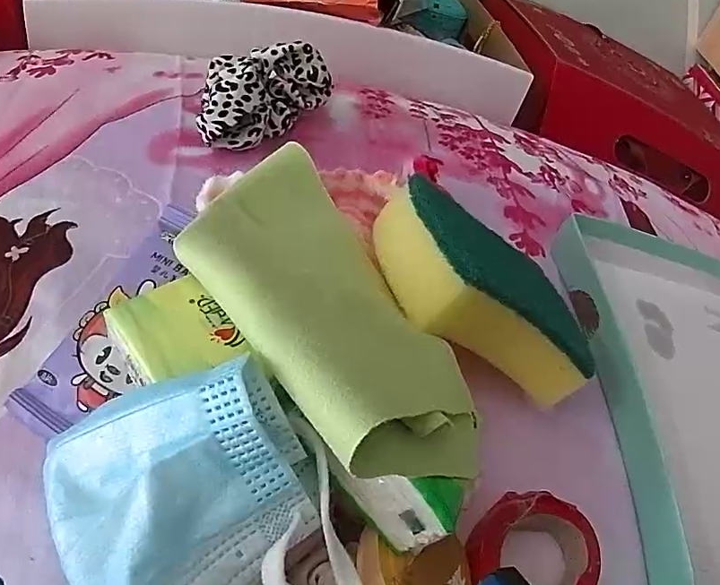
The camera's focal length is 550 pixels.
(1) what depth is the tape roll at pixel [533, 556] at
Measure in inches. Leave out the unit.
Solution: 7.6
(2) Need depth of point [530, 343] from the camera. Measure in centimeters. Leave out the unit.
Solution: 21.0
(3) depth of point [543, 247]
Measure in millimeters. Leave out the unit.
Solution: 330
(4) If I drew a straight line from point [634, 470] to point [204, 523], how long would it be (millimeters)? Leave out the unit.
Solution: 203
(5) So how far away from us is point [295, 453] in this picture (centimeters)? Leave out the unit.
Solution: 13.4
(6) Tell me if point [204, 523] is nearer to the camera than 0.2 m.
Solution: yes
